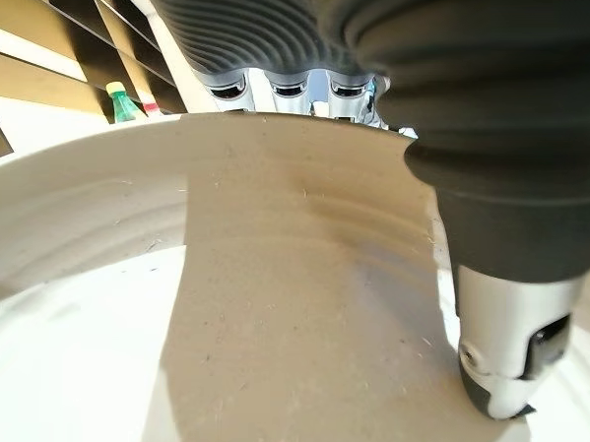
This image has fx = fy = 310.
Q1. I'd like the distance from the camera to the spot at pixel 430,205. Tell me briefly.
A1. Estimated at 11.5 centimetres.

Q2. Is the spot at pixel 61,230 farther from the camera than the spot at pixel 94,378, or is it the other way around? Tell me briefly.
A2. The spot at pixel 61,230.

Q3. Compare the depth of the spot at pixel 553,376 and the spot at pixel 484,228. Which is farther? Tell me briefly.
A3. The more distant is the spot at pixel 553,376.

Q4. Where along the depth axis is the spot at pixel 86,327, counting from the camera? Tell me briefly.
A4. 9.6 centimetres.

